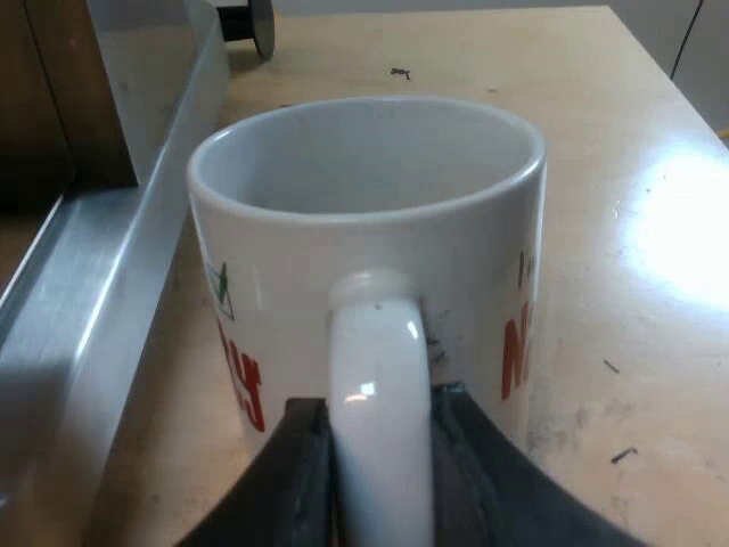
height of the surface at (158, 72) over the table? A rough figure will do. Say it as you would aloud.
Seven centimetres.
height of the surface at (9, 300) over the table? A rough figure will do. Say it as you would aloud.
Six centimetres.
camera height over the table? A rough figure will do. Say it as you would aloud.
Eighteen centimetres.
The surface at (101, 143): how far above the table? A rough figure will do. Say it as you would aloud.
Seven centimetres.
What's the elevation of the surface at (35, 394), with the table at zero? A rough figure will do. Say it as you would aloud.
Five centimetres.
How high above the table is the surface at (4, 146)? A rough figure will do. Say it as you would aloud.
Seven centimetres.
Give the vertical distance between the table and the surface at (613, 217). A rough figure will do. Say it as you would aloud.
Zero centimetres.
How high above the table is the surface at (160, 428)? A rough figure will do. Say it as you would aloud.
Zero centimetres.
